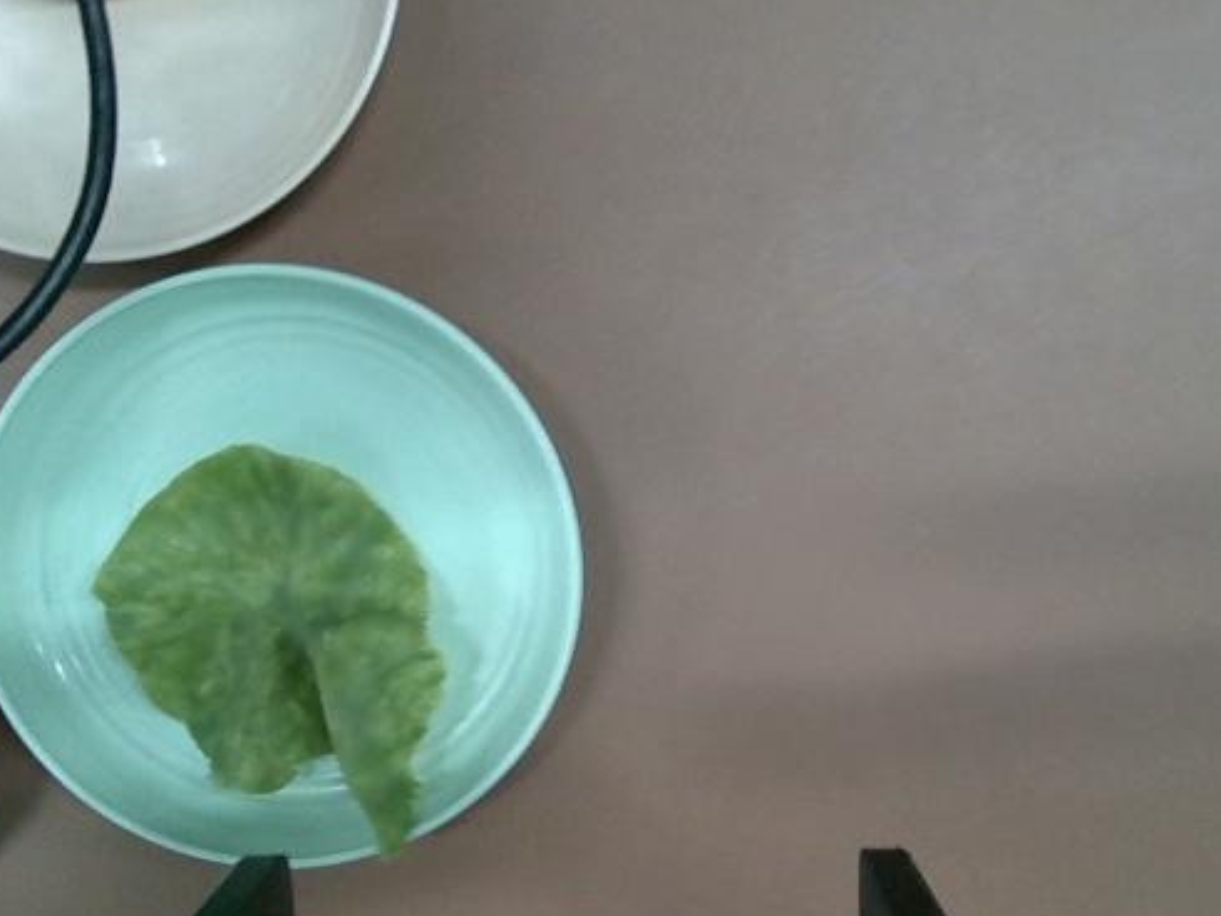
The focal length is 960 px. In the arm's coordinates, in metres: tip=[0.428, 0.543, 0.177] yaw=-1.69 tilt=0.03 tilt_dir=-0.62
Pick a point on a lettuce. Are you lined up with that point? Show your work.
Lettuce: pixel (281, 624)
Going straight down, the gripper lands at: (601, 641)
Error right in the picture ≈ -0.105 m
Error up in the picture ≈ 0.011 m
Picture right, in the arm's axes = (cos(yaw), sin(yaw)) = (cos(-1.69), sin(-1.69)) = (-0.119, -0.993)
Picture up, in the arm's axes = (-sin(yaw), cos(yaw)) = (0.993, -0.119)
Move = error right × picture right + error up × picture up = -0.105 × (-0.119, -0.993) + 0.011 × (0.993, -0.119) = (0.023, 0.103) m
New position = tip + move = (0.428, 0.543) + (0.023, 0.103) = (0.451, 0.646) m
Distance to move = √(0.023² + 0.103²) = 0.106 m
Lined up (within 0.02 m)? 0.106 ≥ 0.02, so no
